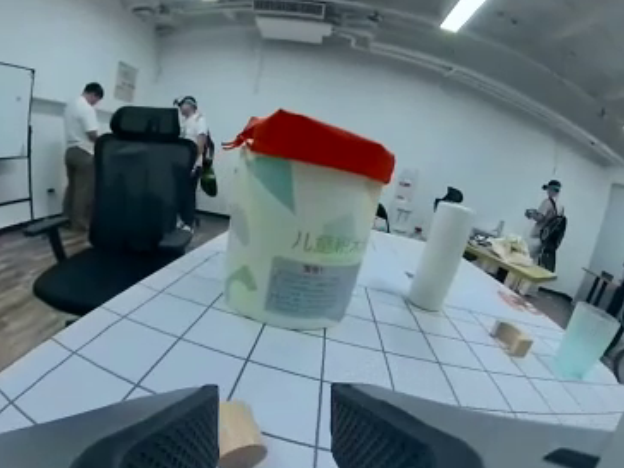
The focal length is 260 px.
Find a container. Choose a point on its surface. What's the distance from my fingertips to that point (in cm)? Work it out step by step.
Where the fingertips would meet: at (294, 378), depth ≈ 11.0 cm
Container: at (311, 179), depth ≈ 22.9 cm
Forward = object depth - fingertip depth = 22.9 - 11.0 = 11.9 cm
Right of the fingertips ≈ 2.3 cm
Down from the fingertips ≈ -12.7 cm
Distance = sqrt(forward^2 + right^2 + down^2) = sqrt(11.9^2 + 2.3^2 + (-12.7)^2) = 17.6 cm
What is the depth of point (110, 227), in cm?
113.3
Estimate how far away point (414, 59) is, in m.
2.69
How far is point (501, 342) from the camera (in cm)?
31.7
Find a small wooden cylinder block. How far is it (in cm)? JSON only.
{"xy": [237, 432], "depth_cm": 12.7}
